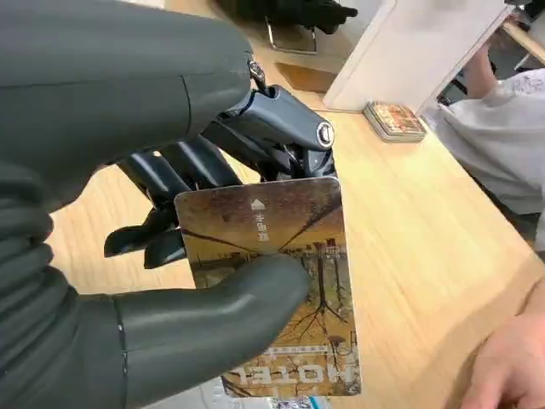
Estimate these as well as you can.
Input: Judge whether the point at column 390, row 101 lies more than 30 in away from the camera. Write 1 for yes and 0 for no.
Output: 0
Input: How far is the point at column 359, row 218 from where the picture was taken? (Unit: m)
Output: 0.341 m
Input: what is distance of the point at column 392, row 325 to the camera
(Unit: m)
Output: 0.277 m
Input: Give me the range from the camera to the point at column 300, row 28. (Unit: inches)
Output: 21.9 in
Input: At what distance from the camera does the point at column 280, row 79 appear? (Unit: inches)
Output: 17.2 in
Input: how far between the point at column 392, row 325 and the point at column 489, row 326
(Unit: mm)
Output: 120 mm
